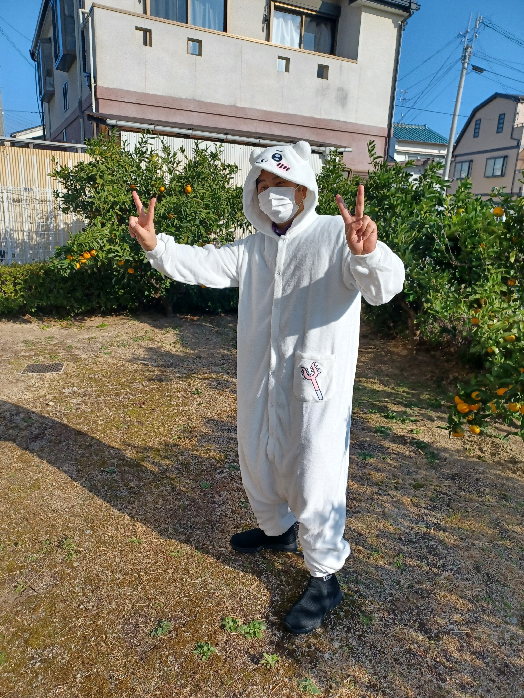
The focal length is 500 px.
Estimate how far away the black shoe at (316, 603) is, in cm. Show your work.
Opposite edges: (334, 574), (296, 633)
True size across the view ≈ 27.3 cm
Size in the image = √((334 − 296)² + (633 − 574)²) = 70 px
Depth = focal length × true size ÷ size in the image = 500 × 27.3 ÷ 70 = 195.0 cm
